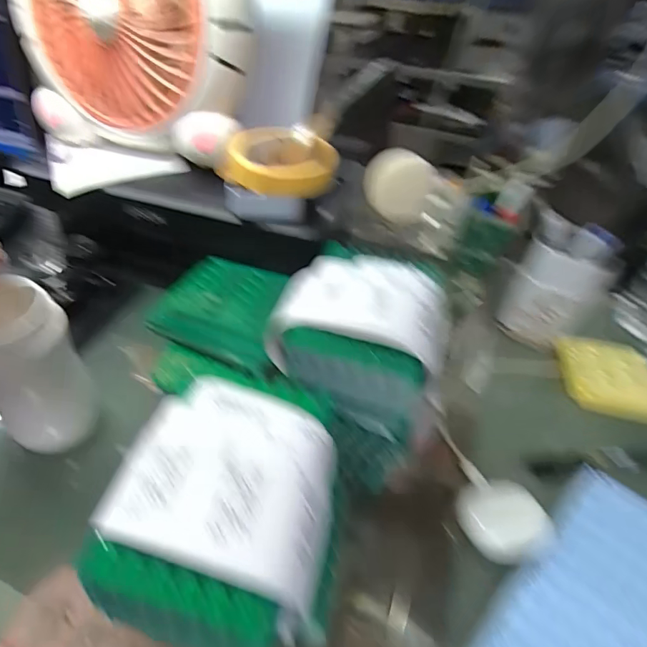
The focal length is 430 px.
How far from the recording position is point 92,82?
47.4 centimetres

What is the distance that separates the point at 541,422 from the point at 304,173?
1.015 feet

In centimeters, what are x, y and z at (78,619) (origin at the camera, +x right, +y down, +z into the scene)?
(-16.7, 20.1, 26.1)

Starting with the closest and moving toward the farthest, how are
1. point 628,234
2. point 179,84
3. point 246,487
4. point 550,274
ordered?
point 246,487, point 179,84, point 550,274, point 628,234

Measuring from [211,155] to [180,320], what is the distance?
17.1 cm

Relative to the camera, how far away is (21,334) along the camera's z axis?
0.863 feet

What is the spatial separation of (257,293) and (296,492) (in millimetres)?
244

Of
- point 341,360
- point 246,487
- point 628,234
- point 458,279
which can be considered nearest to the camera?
point 246,487

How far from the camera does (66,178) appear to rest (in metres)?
0.54

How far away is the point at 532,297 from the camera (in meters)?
0.48

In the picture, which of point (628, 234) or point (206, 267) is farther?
point (628, 234)

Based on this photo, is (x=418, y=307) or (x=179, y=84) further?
(x=179, y=84)

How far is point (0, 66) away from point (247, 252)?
40.2 centimetres

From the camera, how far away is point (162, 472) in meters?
0.20

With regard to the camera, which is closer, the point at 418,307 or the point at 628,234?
the point at 418,307

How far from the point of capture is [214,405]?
0.763 ft

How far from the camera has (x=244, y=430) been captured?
0.22m

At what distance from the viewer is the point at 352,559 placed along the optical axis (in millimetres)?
314

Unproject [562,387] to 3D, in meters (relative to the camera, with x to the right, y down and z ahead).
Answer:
(0.224, 0.064, 0.455)

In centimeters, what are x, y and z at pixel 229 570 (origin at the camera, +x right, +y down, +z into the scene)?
(-4.1, 10.6, 17.5)

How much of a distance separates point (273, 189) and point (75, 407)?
0.846ft

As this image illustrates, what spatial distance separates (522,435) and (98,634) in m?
0.37

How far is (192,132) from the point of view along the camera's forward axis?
1.425 ft
